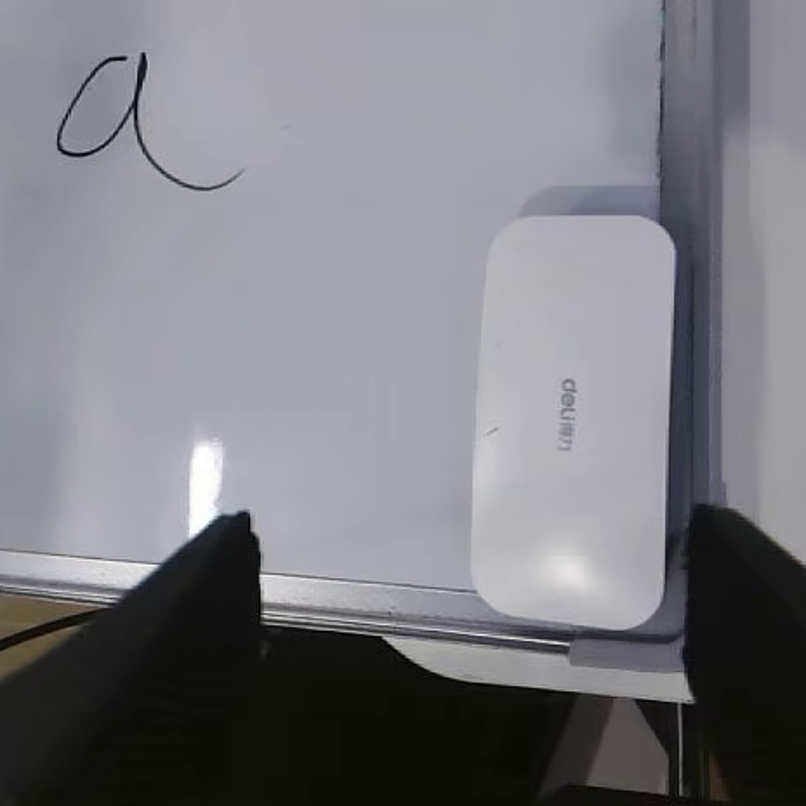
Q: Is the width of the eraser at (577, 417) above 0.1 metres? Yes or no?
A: no
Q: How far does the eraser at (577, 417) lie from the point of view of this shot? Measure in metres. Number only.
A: 0.266
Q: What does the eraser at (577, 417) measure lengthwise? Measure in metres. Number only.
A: 0.132
